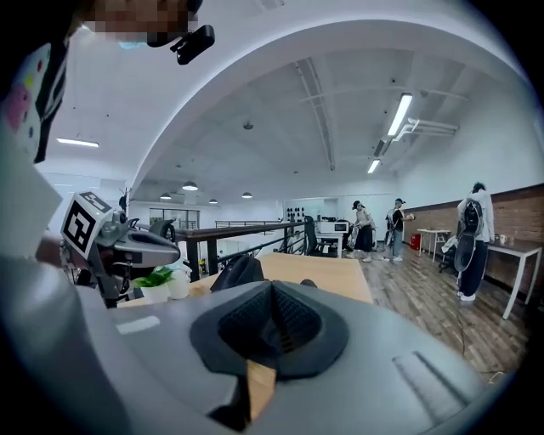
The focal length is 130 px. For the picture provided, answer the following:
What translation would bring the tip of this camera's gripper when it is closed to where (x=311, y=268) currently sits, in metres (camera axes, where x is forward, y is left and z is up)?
(0.742, -0.287, -0.318)

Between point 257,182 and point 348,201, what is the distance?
4.521m

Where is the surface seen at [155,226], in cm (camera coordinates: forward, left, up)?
(61.6, 69.5, -5.9)

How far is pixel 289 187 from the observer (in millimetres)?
6176

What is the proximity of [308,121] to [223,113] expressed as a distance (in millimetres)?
2184

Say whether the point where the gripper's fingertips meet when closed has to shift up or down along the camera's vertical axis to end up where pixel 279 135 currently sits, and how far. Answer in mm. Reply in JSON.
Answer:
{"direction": "up", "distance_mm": 2555}

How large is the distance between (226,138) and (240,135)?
479 mm

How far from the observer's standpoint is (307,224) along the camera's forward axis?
2536 mm

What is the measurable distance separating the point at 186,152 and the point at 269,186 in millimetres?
3896

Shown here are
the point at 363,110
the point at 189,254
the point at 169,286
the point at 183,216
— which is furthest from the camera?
the point at 183,216

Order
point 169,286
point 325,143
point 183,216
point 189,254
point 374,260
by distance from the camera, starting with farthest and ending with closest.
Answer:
point 183,216 → point 325,143 → point 374,260 → point 189,254 → point 169,286

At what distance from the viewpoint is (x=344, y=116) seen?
96.94 inches

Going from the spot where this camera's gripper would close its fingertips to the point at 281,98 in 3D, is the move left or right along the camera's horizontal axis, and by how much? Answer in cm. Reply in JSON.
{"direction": "right", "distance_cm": 22.1}

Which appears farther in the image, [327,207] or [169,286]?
[327,207]

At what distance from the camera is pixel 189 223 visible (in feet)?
19.275

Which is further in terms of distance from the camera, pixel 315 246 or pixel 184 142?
pixel 184 142

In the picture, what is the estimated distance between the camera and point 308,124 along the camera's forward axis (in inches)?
118.45

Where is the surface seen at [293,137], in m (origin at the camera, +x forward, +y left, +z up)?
(3.641, -0.686, 2.501)

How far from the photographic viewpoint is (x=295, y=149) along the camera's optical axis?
4.415 metres

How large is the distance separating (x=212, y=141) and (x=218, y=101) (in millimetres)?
3316

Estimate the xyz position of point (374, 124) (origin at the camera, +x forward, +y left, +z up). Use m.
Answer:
(2.434, -2.735, 2.461)

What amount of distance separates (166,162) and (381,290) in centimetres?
774.3

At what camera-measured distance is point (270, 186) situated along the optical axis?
6259 millimetres

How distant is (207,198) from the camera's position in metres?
6.072

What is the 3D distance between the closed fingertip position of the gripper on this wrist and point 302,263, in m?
0.959

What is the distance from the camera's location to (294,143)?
13.010ft
